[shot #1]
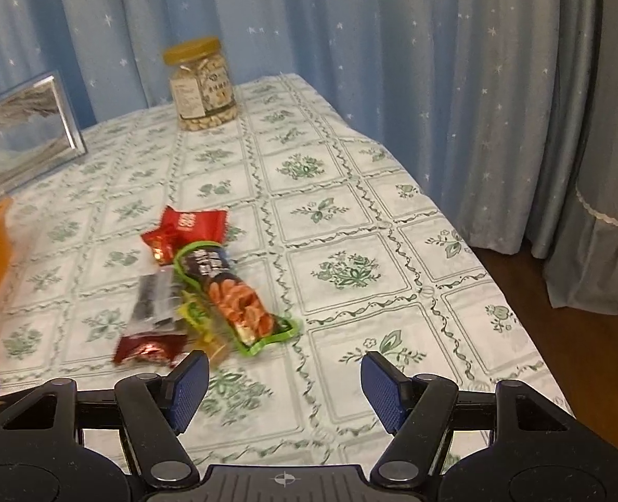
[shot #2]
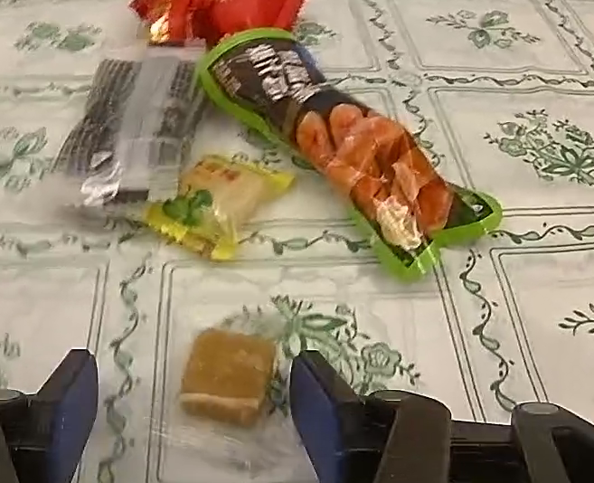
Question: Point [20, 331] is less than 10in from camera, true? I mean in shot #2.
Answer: yes

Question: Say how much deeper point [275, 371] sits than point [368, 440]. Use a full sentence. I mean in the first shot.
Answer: Point [275, 371] is more remote from the camera than point [368, 440] by 1.7in.

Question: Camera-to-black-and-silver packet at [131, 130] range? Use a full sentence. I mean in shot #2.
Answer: The estimated depth of the black-and-silver packet at [131, 130] from the camera is 8.1in.

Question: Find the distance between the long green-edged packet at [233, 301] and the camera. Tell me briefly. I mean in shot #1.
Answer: The long green-edged packet at [233, 301] sits 10.1in from the camera.

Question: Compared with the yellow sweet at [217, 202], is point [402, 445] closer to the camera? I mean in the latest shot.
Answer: yes

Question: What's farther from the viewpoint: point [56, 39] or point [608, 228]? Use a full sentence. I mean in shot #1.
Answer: Seen from the camera, of point [56, 39] and point [608, 228] the further one is point [608, 228].

